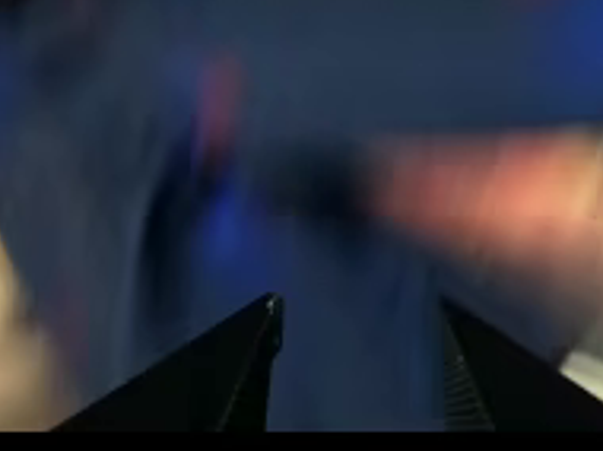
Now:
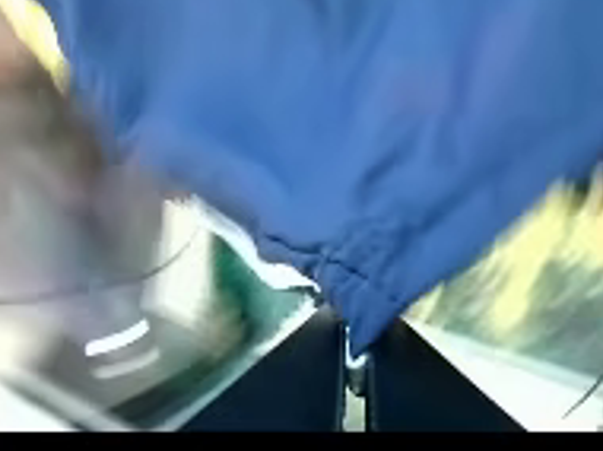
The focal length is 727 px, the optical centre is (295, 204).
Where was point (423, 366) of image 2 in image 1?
on the gripper
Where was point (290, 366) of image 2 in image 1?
on the gripper
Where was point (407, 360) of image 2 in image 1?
on the gripper
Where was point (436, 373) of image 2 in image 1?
on the gripper
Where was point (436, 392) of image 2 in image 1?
on the gripper
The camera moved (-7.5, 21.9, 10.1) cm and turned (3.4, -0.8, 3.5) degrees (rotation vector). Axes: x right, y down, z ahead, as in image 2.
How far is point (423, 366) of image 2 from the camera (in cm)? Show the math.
Match in image 1: it moves with the camera, so can't triangulate
Estimated depth ≈ 12.5 cm
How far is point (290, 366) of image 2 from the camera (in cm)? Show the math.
Match in image 1: it moves with the camera, so can't triangulate
Estimated depth ≈ 12.4 cm
